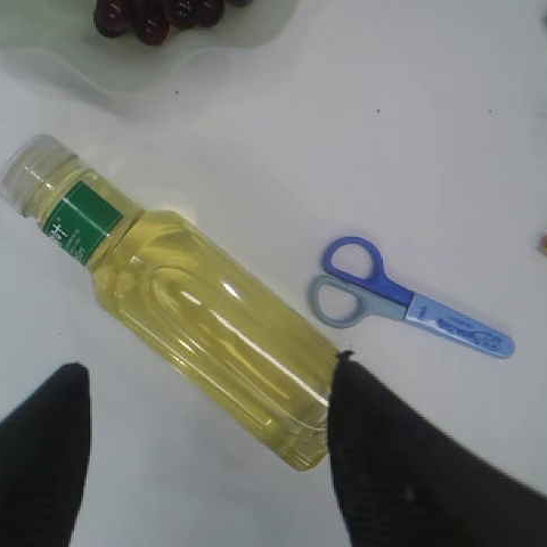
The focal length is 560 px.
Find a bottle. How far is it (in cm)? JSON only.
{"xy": [186, 302], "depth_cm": 26.0}
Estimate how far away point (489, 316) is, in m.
0.329
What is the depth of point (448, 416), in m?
0.328
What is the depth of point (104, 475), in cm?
31.6
